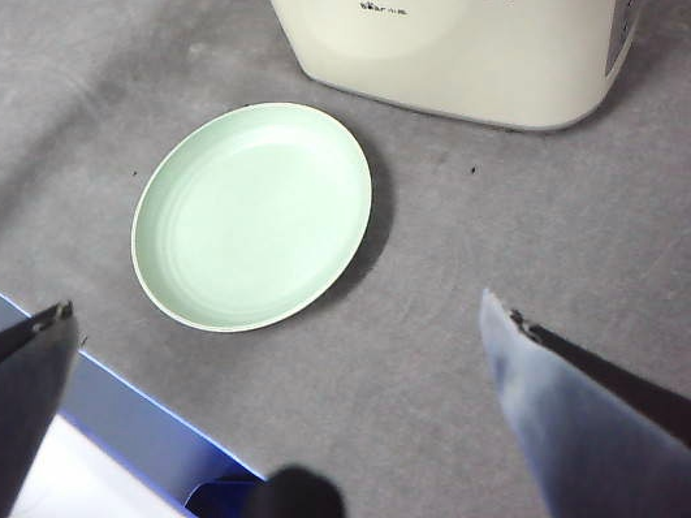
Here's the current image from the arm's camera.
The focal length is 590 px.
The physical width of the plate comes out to eight inches.
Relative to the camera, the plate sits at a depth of eighteen inches.
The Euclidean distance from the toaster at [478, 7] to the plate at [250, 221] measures nine inches.
